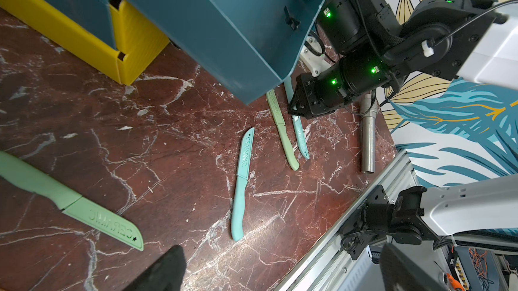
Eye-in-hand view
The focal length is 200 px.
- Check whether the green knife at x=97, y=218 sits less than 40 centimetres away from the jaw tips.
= Yep
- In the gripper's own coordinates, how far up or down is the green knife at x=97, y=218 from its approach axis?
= 8.2 centimetres down
